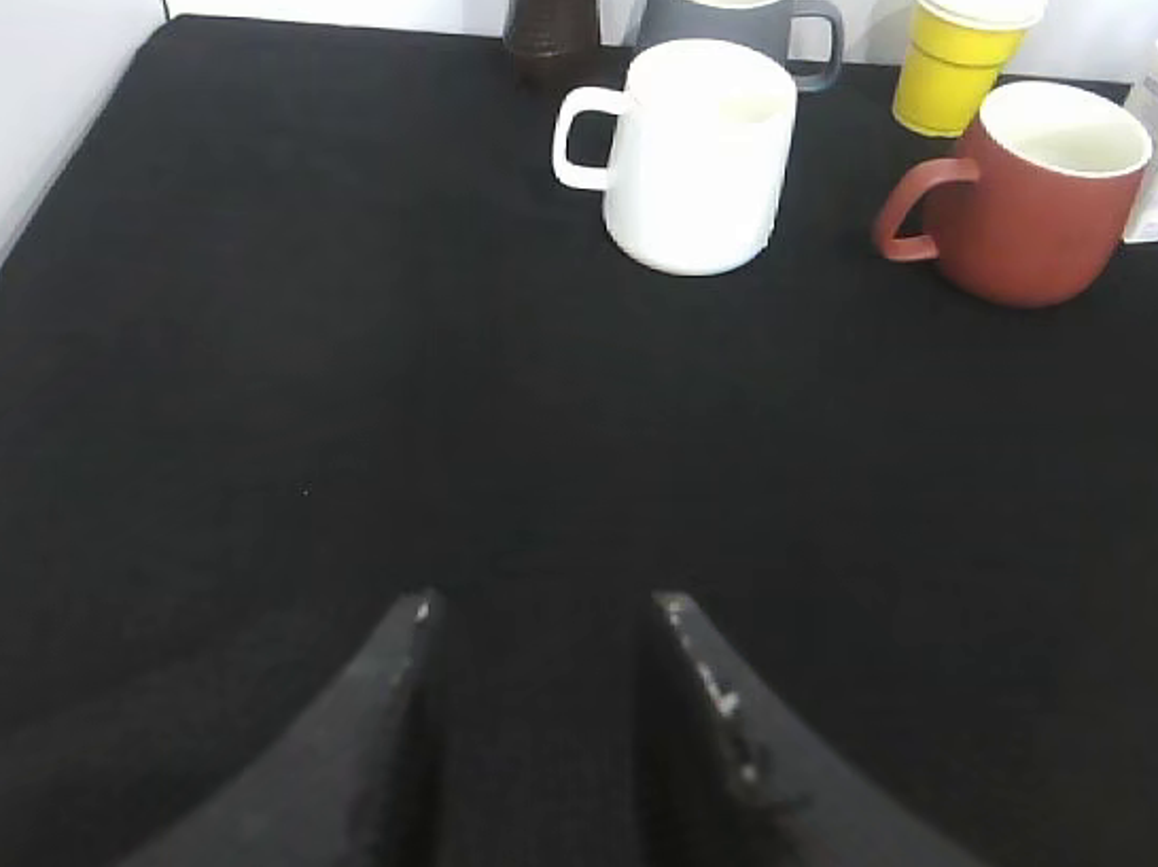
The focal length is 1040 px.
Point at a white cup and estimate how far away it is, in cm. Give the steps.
Location: (692, 183)
Opposite edges: (647, 263), (692, 41)
Span in the image = sqrt((692 - 647)**2 + (263 - 41)**2) = 227 px
True span ~ 11.3 cm
Distance = focal length * true span / span in the image = 1040 * 11.3 / 227 = 51.8 cm
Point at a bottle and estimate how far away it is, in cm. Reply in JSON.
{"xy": [550, 37], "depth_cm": 59.9}
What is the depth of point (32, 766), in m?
0.33
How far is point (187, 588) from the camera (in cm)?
37.1
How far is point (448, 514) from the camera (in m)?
0.40
